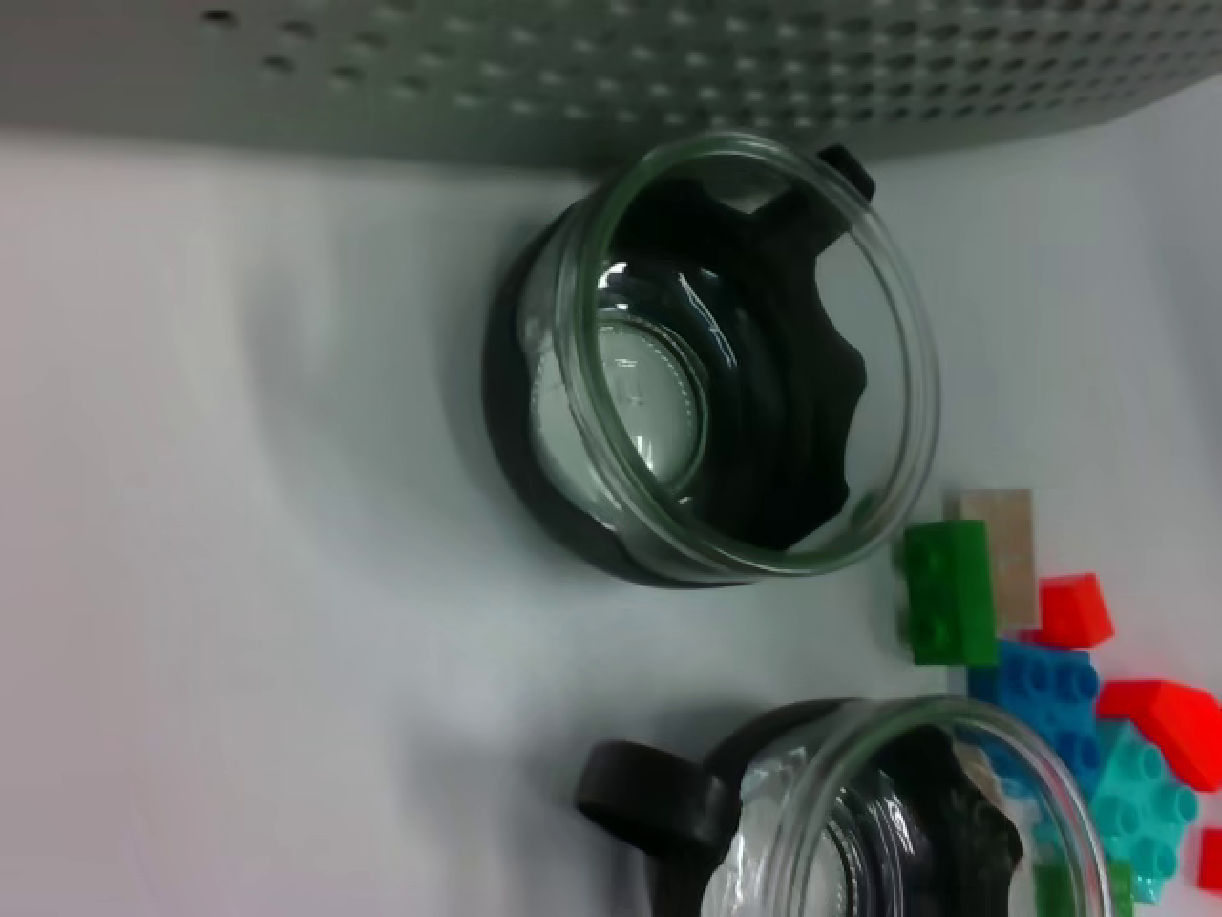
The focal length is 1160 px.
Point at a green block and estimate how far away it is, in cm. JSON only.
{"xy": [951, 616], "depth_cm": 25.1}
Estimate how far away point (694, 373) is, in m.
0.235
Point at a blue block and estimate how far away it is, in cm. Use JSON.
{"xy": [1041, 686], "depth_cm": 26.3}
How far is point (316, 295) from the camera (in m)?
0.200
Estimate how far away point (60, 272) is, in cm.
18.0
